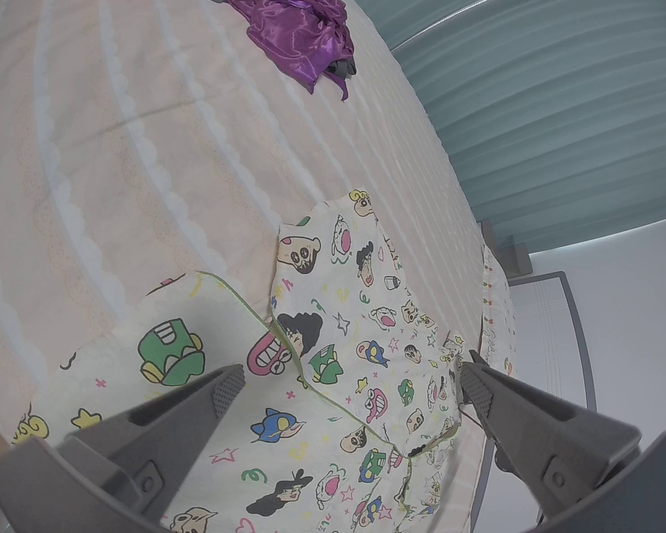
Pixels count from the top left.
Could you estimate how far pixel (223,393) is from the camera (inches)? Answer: 3 in.
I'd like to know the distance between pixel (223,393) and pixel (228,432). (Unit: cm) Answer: 12 cm.
